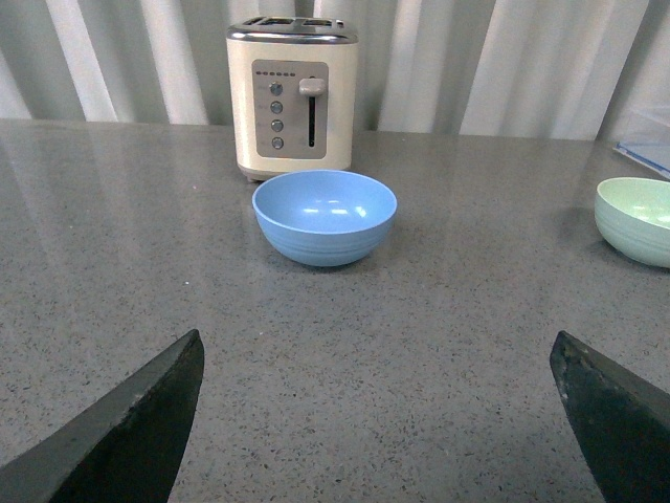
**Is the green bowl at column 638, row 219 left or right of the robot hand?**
Right.

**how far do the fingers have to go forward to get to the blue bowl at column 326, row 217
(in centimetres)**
33.6 cm.

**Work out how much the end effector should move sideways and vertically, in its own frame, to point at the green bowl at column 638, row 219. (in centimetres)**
27.1 cm to the right / 9.1 cm down.

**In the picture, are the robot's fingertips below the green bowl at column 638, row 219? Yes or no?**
Yes.

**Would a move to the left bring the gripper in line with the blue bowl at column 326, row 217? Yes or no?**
Yes.

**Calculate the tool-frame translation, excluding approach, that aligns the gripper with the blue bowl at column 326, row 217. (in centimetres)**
1.8 cm to the left / 11.9 cm down.

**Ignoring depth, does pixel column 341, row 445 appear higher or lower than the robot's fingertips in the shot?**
Lower.

